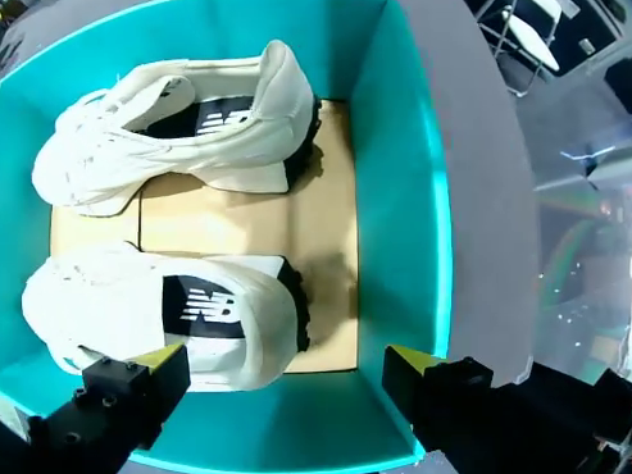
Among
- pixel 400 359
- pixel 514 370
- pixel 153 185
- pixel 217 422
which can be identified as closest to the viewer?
pixel 400 359

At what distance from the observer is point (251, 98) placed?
0.650ft

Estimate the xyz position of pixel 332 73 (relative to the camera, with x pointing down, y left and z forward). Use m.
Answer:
(-0.147, -0.017, 0.213)

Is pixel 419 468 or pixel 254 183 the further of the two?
pixel 419 468

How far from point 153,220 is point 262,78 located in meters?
0.177

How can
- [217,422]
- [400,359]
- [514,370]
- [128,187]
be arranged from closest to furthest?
[400,359]
[217,422]
[128,187]
[514,370]

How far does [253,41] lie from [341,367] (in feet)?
0.969

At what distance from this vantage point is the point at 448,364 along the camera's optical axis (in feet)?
0.247

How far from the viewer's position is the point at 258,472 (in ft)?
0.316

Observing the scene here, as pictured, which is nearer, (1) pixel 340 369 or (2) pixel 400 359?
(2) pixel 400 359

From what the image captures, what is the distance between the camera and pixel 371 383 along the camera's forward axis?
19.7 cm

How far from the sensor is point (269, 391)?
19.3cm

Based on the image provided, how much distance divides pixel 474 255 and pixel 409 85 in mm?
220

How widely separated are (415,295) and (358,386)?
117mm

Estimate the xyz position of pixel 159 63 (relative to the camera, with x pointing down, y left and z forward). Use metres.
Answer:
(-0.122, 0.104, 0.135)

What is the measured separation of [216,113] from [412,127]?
0.153 metres

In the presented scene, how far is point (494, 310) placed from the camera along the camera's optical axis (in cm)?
27.4

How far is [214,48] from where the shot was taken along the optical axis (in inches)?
6.61

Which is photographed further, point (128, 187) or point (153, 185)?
point (153, 185)

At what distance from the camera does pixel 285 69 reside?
0.413 feet

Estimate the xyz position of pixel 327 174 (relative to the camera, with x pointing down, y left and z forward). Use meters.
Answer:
(-0.059, -0.011, 0.252)

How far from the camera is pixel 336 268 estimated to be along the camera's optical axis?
246 mm

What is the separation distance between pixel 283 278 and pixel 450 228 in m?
0.138
